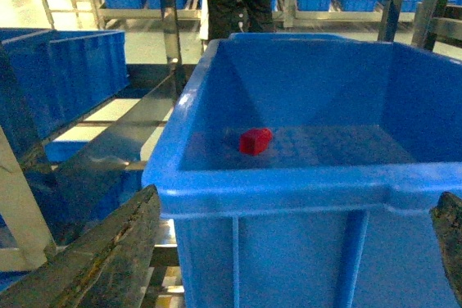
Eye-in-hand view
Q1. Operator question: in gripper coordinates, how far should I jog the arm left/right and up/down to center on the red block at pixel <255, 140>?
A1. Left: 1.5in, down: 8.7in.

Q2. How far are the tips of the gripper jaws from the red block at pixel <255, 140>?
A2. Roughly 17.2in.

